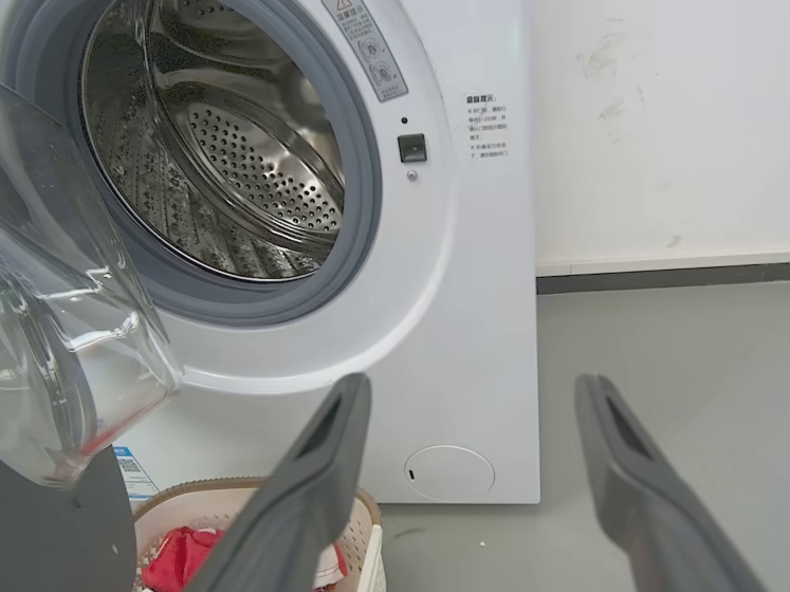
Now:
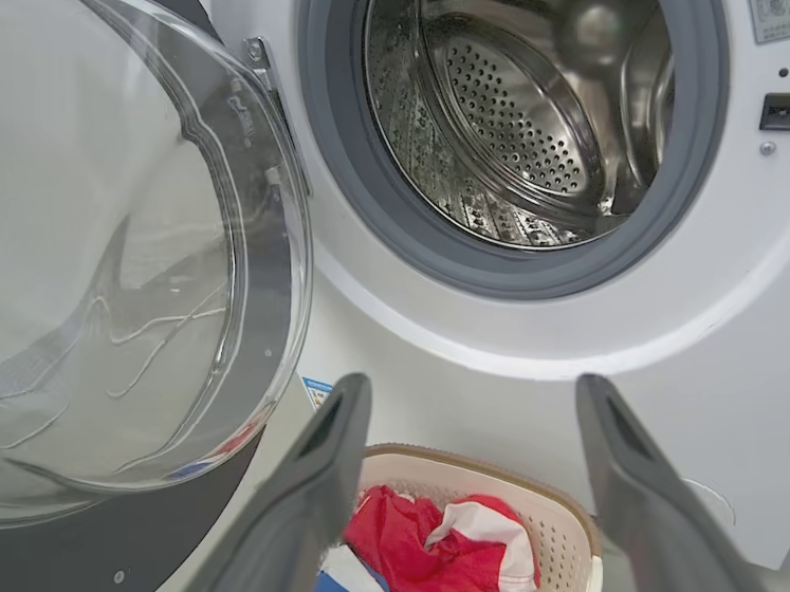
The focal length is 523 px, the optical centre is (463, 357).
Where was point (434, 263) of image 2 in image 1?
[187, 305]
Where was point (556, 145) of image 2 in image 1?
[309, 190]
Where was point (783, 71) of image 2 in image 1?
[403, 119]
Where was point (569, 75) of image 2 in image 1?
[303, 131]
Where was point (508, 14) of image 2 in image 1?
[237, 81]
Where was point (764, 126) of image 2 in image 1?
[404, 159]
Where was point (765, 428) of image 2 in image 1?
[486, 389]
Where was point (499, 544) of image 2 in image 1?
hidden
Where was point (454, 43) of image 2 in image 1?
[193, 109]
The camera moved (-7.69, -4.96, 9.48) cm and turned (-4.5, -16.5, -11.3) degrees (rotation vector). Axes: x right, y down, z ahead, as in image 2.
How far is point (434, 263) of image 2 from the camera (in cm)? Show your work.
Same point in image 1: (187, 305)
Lens distortion: small
Corrected for the turn = (187, 305) rotated by (4.5, 16.5, 11.3) degrees = (373, 235)
Shift in x = 373 - 434 = -61 px
Pixels from centre = 373 - 463 = -90 px
Depth = (focal length * move right - pixels from centre * move ahead) / shift = (523 * (-7.69) - (-90) * 9.48) / (-61) = (-4021.87 - (-853.2)) / (-61) = -3168.67 / (-61) = 51.9 cm
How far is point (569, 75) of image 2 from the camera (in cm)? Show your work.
Same point in image 1: (303, 131)
Lens distortion: small
Corrected for the turn = (303, 131) rotated by (4.5, 16.5, 11.3) degrees = (505, 76)
Shift in x = 505 - 569 = -64 px
Pixels from centre = 505 - 463 = 42 px
Depth = (focal length * move right - pixels from centre * move ahead) / shift = (523 * (-7.69) - 42 * 9.48) / (-64) = (-4021.87 - 398.16) / (-64) = -4420.03 / (-64) = 69.1 cm
